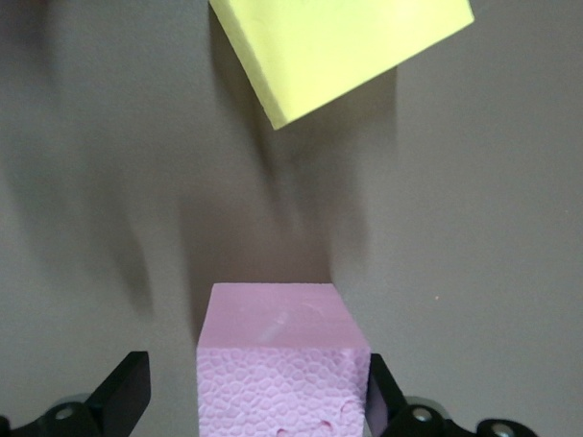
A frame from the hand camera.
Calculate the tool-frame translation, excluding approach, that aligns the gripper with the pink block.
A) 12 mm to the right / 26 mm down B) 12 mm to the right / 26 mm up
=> B
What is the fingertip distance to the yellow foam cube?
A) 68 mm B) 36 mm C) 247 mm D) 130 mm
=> D
